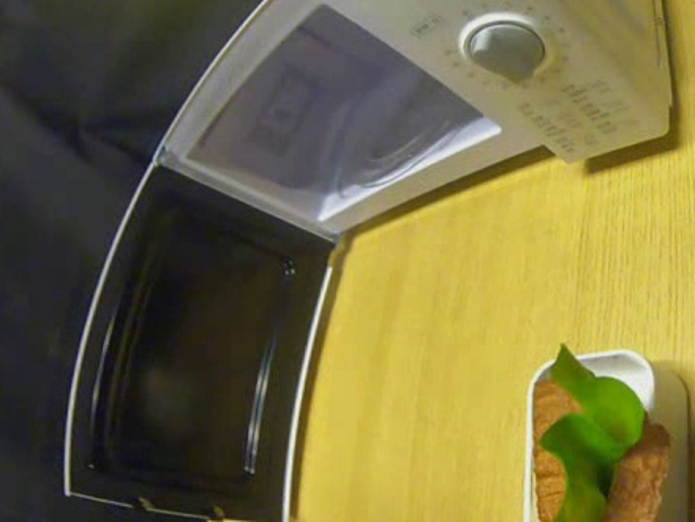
further back: pixel [250, 90] or the small white dish @ [668, 410]: pixel [250, 90]
further back: pixel [414, 372] or pixel [305, 380]: pixel [305, 380]
further back: pixel [383, 253] or pixel [629, 40]: pixel [383, 253]
further back: pixel [386, 5] or pixel [180, 421]: pixel [180, 421]
distance from the small white dish @ [668, 410] to pixel [386, 5] (centimeters): 26.7
